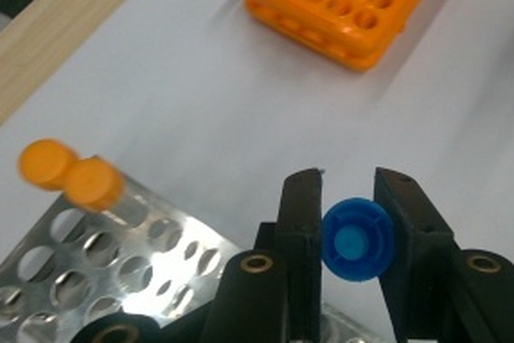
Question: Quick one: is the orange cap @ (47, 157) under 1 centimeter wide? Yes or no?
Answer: No

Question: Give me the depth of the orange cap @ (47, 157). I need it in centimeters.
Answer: 16.2 centimeters

